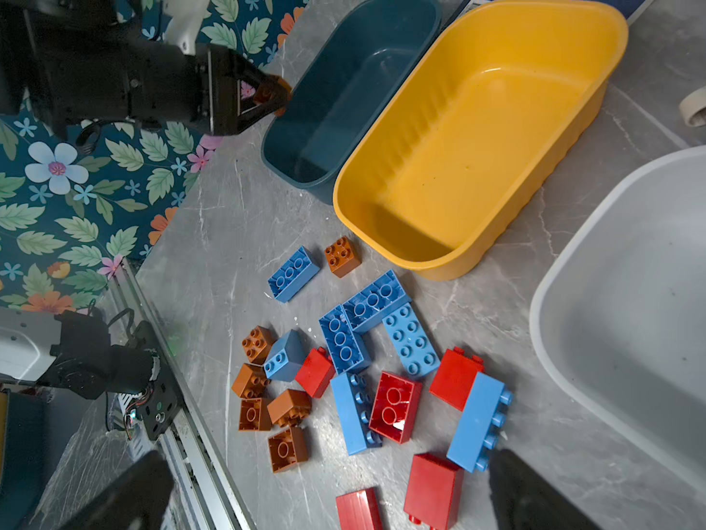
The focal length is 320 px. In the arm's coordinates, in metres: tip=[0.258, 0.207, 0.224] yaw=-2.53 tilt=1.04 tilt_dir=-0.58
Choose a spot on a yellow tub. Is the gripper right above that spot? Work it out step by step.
Yellow tub: pixel (490, 111)
Where the gripper would land: (456, 465)
Error right in the image: about 0.085 m
Error up in the image: about 0.303 m
Image right, in the arm's axes = (cos(yaw), sin(yaw)) = (cos(-2.53), sin(-2.53)) = (-0.819, -0.574)
Image up, in the arm's axes = (-sin(yaw), cos(yaw)) = (0.574, -0.819)
Move = error right * image right + error up * image up = 0.085 * (-0.819, -0.574) + 0.303 * (0.574, -0.819) = (0.104, -0.297) m
New position = tip + move = (0.258, 0.207) + (0.104, -0.297) = (0.362, -0.090) m
Length of the move = sqrt(0.104^2 + (-0.297)^2) = 0.315 m
Lined up (within 0.02 m)? 0.315 >= 0.02, so no
